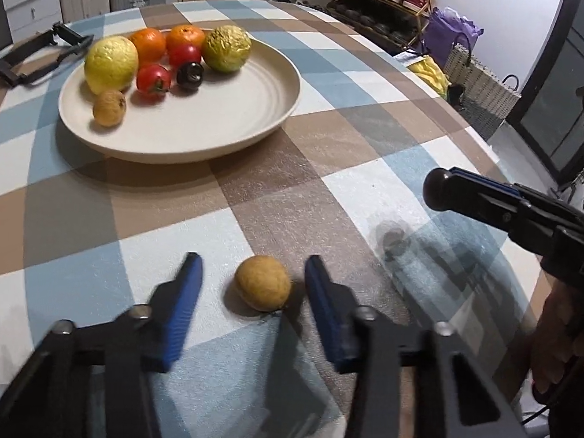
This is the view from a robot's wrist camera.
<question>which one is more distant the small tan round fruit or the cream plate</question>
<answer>cream plate</answer>
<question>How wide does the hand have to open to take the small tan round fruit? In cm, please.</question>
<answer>2.6</answer>
